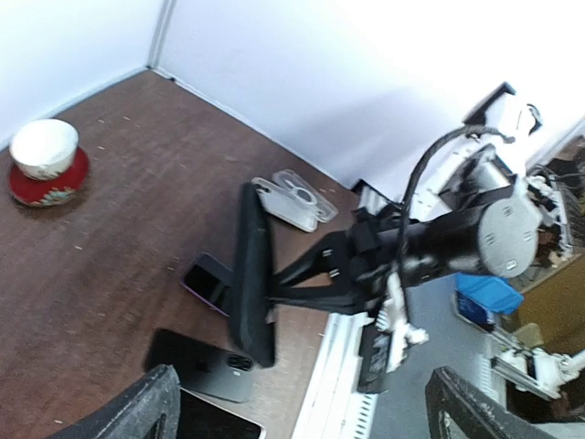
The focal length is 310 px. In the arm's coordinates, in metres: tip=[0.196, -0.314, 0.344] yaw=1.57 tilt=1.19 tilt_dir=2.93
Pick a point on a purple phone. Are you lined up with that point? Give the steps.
Purple phone: pixel (207, 278)
Going straight down, the gripper lands at: (180, 423)
Gap right in the image ~ 0.003 m
Gap up in the image ~ 0.222 m
Image right, in the arm's axes = (cos(yaw), sin(yaw)) = (cos(1.57), sin(1.57)) = (0.001, 1.000)
Image up, in the arm's axes = (-sin(yaw), cos(yaw)) = (-1.000, 0.001)
Move = gap right * image right + gap up * image up = 0.003 * (0.001, 1.000) + 0.222 * (-1.000, 0.001) = (-0.222, 0.003) m
Goal = tip + move = (0.196, -0.314) + (-0.222, 0.003) = (-0.026, -0.311) m
Distance to move = sqrt((-0.222)**2 + 0.003**2) = 0.222 m
Lined up (within 0.02 m)? 0.222 >= 0.02, so no
